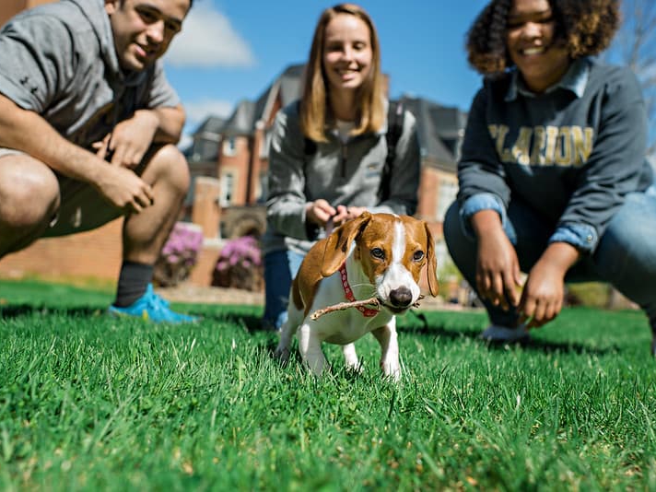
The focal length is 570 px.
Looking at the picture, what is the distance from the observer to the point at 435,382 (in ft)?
7.04

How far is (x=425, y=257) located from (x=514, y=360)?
1202 millimetres

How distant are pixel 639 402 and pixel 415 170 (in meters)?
2.25

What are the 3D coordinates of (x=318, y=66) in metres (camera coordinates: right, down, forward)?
(-0.06, -1.20, 3.81)

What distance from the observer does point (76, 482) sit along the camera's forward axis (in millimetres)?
1115

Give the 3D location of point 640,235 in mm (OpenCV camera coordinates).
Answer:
(1878, -64, 3392)

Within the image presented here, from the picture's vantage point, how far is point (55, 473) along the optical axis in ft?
3.82

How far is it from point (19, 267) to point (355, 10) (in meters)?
11.1

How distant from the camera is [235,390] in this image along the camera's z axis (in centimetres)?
181

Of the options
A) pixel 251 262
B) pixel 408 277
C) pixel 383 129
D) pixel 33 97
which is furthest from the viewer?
pixel 251 262

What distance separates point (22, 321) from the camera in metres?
3.32

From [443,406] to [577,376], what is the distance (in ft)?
3.64

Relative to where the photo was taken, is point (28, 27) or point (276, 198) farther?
point (276, 198)

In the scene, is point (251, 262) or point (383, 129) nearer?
point (383, 129)

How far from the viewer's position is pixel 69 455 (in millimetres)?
1279

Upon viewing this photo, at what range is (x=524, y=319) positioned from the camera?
10.6 feet

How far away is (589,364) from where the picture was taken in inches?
123

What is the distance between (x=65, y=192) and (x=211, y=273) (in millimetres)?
16481

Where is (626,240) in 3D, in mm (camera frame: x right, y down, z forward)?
(1805, -36, 3413)

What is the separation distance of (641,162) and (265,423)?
10.6ft

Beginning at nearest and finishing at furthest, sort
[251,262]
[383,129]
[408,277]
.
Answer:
[408,277] → [383,129] → [251,262]

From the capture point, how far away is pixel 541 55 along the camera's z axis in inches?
141

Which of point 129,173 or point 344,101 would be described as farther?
point 344,101
